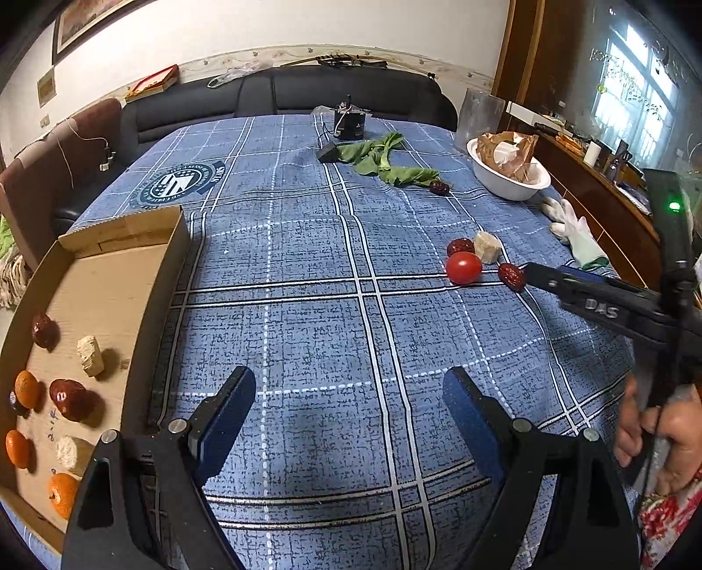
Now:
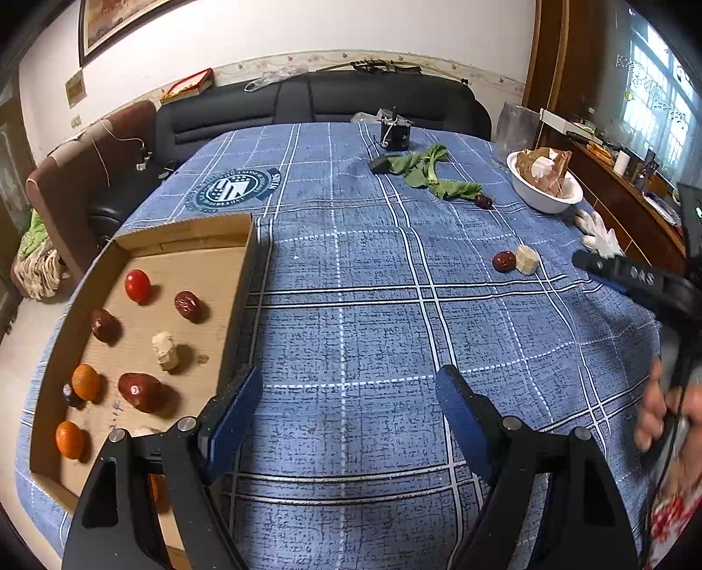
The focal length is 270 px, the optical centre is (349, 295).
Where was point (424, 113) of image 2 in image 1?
[389, 108]
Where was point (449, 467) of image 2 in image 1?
[391, 490]
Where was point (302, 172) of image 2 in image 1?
[246, 163]
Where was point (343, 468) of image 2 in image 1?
[265, 489]
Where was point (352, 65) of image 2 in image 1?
[317, 59]
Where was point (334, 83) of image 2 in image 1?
[297, 77]
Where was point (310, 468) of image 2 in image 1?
[230, 487]
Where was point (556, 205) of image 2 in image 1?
[522, 191]
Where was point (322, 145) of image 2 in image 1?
[272, 137]
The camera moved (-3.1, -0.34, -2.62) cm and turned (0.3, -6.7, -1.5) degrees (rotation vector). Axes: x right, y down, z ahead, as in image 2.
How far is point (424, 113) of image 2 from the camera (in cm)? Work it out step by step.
Match in image 1: (389, 108)
Lens distortion: too large to triangulate
Estimated depth ~ 104.5 cm
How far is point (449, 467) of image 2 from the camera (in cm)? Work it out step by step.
Match in image 1: (391, 490)
Lens distortion: too large to triangulate
Estimated depth ~ 14.1 cm
